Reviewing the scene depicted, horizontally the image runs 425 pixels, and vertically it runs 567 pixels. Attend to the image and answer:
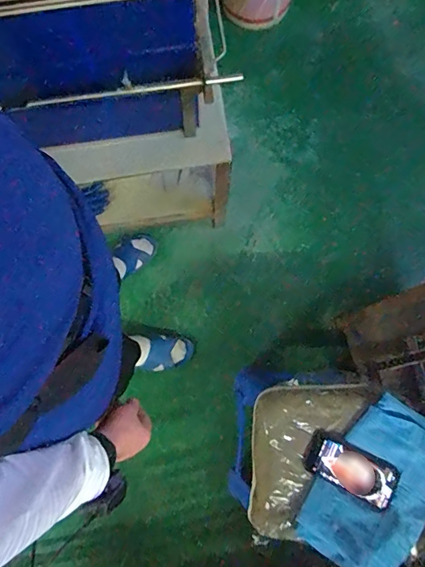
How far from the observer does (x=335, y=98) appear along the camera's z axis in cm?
157.2

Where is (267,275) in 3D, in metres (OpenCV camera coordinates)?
(0.180, -0.025, 1.412)

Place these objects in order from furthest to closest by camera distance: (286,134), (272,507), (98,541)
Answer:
(286,134)
(98,541)
(272,507)

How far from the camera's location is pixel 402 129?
1.533m

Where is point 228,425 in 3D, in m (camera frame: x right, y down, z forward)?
(0.051, 0.441, 1.325)

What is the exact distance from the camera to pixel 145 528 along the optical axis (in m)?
1.301

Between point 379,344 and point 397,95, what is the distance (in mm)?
917

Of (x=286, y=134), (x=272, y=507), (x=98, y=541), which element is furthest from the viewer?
(x=286, y=134)

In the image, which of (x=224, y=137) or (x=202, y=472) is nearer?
(x=224, y=137)

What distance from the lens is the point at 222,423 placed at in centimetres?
133.3

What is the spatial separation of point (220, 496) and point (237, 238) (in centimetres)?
80.7

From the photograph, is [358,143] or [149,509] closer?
[149,509]

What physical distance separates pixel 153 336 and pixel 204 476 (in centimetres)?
45.3

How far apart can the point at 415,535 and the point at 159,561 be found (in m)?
0.783

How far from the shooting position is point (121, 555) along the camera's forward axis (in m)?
1.261

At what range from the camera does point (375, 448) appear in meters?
0.842

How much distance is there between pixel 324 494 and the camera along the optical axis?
83.1 centimetres

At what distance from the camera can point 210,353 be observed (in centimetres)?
133.7

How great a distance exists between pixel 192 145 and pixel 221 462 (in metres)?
0.923

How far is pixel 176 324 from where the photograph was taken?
1353mm

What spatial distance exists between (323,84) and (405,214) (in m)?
0.576

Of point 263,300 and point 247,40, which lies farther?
point 247,40

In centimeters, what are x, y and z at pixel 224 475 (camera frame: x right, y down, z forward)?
(3.7, 57.5, 128.2)
